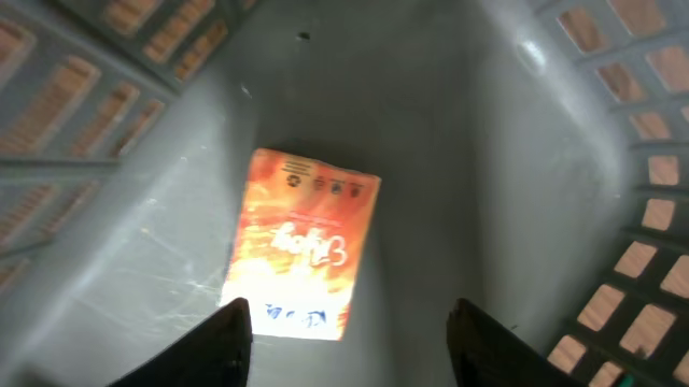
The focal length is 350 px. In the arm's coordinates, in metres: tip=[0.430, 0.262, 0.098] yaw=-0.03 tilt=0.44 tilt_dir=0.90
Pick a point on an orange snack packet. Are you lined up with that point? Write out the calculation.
Orange snack packet: at (309, 199)
Where the gripper would land: (312, 264)
Offset right in the picture ≈ -0.001 m
Offset up in the picture ≈ 0.027 m
Picture right, in the arm's axes = (cos(yaw), sin(yaw)) = (cos(-0.03), sin(-0.03)) = (1.000, -0.030)
Picture up, in the arm's axes = (-sin(yaw), cos(yaw)) = (0.030, 1.000)
Move = offset right × picture right + offset up × picture up = -0.001 × (1.000, -0.030) + 0.027 × (0.030, 1.000) = (0.000, 0.027) m
New position = tip + move = (0.430, 0.262) + (0.000, 0.027) = (0.430, 0.289) m
Length of the move = √(0.000² + 0.027²) = 0.027 m
Lined up (within 0.02 m)? 0.027 ≥ 0.02, so no
